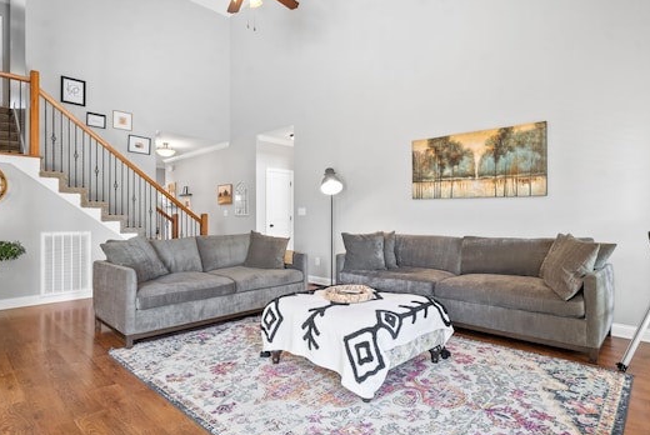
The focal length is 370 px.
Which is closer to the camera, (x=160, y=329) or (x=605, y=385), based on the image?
(x=605, y=385)

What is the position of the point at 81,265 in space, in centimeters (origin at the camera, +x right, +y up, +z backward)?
(-317, -63, -475)

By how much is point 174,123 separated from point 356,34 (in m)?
3.59

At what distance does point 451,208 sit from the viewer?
445 centimetres

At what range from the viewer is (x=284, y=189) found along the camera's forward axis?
25.7ft

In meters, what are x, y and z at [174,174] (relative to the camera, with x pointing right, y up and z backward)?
(-3.97, 1.13, -9.69)

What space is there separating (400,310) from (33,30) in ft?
20.4

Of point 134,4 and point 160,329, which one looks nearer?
point 160,329

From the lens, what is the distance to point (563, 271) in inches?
116

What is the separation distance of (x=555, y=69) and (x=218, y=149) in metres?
6.13

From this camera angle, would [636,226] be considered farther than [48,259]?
No

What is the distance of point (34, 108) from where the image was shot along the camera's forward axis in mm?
4491

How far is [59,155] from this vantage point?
541 cm

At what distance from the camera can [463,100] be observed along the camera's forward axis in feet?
14.2

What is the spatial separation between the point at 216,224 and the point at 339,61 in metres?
4.31

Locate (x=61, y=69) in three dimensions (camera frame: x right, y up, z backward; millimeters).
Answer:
(-3892, 2188, -5392)

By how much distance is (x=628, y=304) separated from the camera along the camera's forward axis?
3.39 metres

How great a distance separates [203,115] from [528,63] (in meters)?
5.44

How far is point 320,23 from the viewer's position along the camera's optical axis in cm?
573

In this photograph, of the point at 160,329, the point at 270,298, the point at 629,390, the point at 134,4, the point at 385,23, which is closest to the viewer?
the point at 629,390

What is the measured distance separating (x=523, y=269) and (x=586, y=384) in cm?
132

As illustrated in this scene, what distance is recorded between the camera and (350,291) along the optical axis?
2.79m

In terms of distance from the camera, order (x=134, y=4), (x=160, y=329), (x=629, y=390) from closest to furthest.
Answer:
1. (x=629, y=390)
2. (x=160, y=329)
3. (x=134, y=4)
